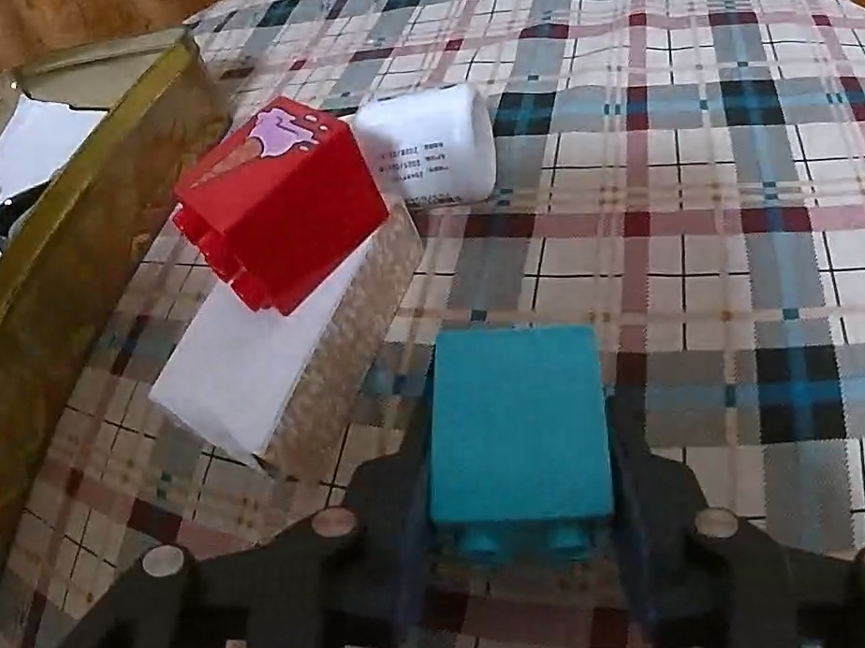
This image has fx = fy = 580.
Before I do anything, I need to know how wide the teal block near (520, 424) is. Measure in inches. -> 1.3 inches.
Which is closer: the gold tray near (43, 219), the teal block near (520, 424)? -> The teal block.
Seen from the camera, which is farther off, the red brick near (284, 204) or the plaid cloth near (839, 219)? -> The plaid cloth.
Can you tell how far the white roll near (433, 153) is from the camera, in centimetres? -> 15.5 centimetres.
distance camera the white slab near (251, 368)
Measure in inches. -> 4.9 inches.
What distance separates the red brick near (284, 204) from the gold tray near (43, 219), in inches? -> 4.3 inches.
